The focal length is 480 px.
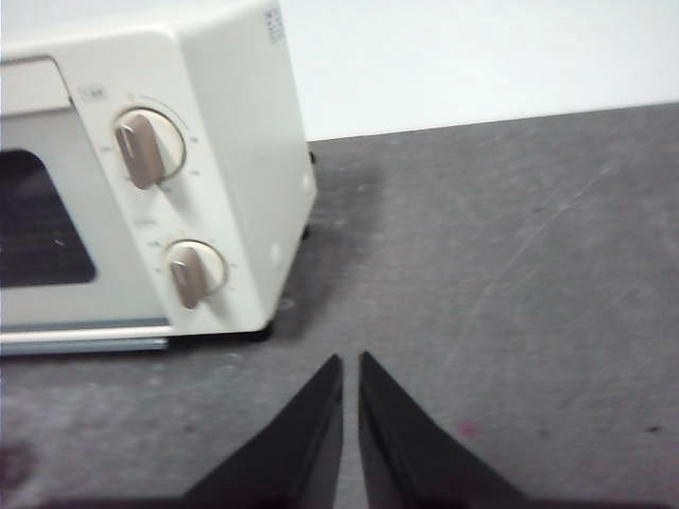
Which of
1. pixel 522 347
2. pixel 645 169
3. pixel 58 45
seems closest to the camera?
pixel 58 45

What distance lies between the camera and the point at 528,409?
255 mm

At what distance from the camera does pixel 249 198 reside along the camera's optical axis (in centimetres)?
28.1

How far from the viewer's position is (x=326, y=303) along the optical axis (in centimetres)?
35.9

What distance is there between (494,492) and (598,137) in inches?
23.71

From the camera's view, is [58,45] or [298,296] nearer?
[58,45]

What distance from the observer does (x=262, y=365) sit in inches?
12.30

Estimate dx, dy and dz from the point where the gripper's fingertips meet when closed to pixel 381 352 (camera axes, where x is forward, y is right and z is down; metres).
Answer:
(0.184, 0.020, 0.034)

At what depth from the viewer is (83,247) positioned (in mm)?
283

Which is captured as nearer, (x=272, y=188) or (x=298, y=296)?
(x=272, y=188)

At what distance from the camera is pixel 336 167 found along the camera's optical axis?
0.60m

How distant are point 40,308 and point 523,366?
306 millimetres

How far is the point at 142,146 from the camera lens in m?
0.23

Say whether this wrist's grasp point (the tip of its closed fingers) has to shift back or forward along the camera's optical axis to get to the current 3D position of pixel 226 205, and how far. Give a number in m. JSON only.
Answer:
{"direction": "forward", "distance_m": 0.132}

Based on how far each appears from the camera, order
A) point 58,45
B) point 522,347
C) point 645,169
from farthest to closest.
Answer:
point 645,169, point 522,347, point 58,45

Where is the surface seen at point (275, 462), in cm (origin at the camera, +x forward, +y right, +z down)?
(7.3, -1.1, 3.2)

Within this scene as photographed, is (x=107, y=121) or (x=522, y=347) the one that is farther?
(x=522, y=347)

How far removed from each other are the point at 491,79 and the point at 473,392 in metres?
0.51

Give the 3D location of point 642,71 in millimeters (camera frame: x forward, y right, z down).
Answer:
(626, 384, -237)

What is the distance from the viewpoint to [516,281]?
35.1cm

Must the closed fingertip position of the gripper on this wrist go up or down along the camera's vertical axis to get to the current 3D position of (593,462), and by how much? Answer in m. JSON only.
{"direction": "down", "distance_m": 0.069}

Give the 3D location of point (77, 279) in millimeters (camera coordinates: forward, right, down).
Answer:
(297, -167, 16)

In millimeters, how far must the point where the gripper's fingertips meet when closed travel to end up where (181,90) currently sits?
166

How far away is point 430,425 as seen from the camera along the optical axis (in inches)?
3.32

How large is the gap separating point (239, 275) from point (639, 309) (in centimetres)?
25.4

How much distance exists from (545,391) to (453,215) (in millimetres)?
219
